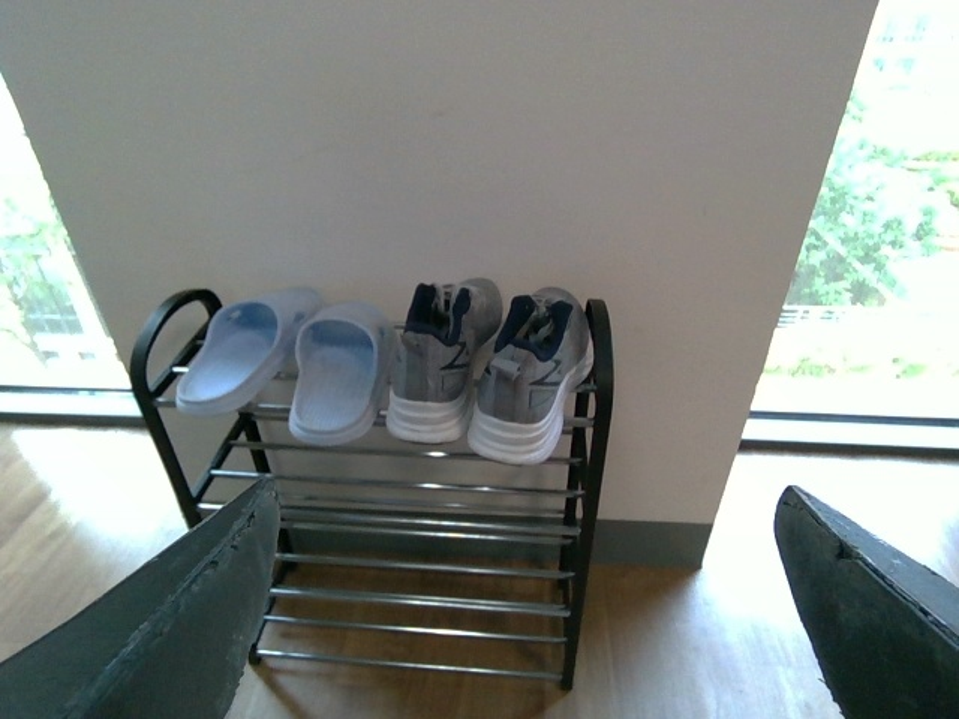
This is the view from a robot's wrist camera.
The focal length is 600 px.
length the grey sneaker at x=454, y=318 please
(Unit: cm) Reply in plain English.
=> The actual length of the grey sneaker at x=454, y=318 is close to 14.8 cm.
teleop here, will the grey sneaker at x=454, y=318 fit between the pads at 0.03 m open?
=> no
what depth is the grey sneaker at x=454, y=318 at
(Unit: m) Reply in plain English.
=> The grey sneaker at x=454, y=318 is at a depth of 0.512 m.
